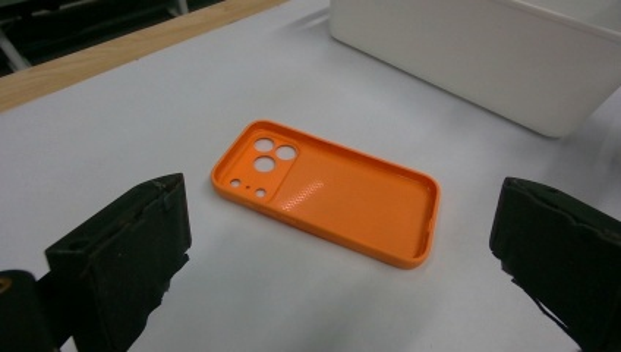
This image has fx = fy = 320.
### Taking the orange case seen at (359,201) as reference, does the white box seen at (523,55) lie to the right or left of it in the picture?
right

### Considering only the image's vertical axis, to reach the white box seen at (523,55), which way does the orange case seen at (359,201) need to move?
up

